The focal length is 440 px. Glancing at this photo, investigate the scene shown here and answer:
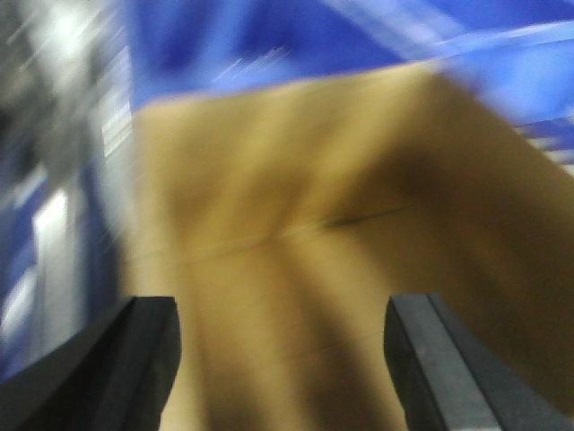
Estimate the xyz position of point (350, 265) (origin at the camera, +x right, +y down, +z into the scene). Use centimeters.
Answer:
(8.3, 7.8, 49.6)

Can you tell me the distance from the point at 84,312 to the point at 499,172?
1.331ft

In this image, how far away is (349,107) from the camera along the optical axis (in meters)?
0.42

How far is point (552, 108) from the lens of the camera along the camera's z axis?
2.302 ft

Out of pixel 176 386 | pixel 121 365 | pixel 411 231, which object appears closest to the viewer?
pixel 121 365

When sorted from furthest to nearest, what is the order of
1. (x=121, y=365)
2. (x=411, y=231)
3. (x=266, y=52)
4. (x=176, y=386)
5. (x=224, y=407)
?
(x=266, y=52)
(x=411, y=231)
(x=224, y=407)
(x=176, y=386)
(x=121, y=365)

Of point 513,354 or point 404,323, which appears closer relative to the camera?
point 404,323

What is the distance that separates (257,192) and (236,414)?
0.20 meters

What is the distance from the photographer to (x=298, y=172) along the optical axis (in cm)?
44.1

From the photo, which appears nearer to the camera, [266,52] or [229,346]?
[229,346]

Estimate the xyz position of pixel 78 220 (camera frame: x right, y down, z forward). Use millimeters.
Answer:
(-228, 28, 513)

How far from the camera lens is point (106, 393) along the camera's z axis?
0.08 metres

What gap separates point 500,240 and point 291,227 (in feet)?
0.70

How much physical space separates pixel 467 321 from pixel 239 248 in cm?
25.8

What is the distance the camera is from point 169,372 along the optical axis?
0.11 meters

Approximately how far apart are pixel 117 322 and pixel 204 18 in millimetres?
787

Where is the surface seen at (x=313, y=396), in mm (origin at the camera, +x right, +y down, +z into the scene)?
(31, 171, 379)

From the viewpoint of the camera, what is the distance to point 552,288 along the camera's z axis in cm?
39.6

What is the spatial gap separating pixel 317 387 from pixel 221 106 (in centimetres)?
25.3

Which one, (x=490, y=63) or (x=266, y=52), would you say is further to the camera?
(x=266, y=52)

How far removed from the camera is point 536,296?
1.355 ft

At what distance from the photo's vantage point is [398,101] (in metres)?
0.44

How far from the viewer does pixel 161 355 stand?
3.99 inches
